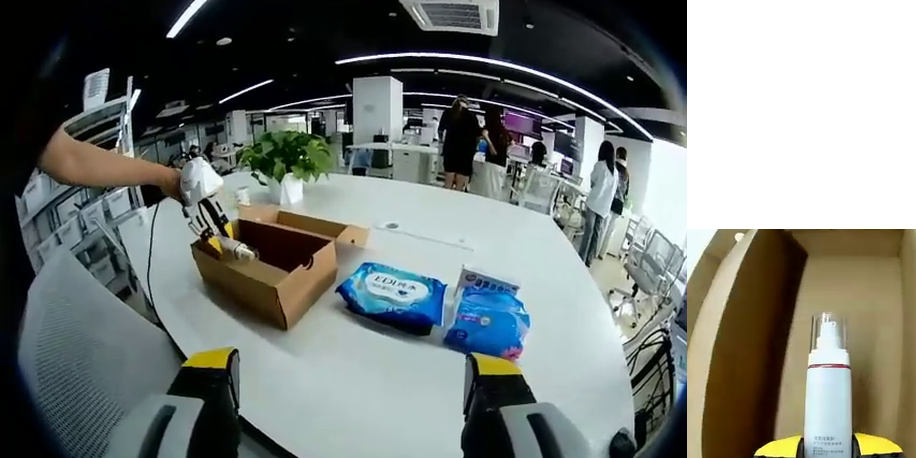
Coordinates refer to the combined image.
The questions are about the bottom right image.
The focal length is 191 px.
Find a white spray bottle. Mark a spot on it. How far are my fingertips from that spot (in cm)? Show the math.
Where the fingertips would meet: at (824, 425), depth ≈ 12.4 cm
White spray bottle: at (828, 399), depth ≈ 10.5 cm
Forward = object depth - fingertip depth = 10.5 - 12.4 = -1.9 cm
Right of the fingertips ≈ 0.2 cm
Down from the fingertips ≈ -2.3 cm
Distance = √(forward² + right² + down²) = √((-1.9)² + 0.2² + (-2.3)²) = 3.0 cm
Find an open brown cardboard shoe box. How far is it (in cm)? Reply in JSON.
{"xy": [876, 309], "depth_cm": 20.8}
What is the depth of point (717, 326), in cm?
13.3
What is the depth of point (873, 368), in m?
0.19
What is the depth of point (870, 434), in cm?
17.6
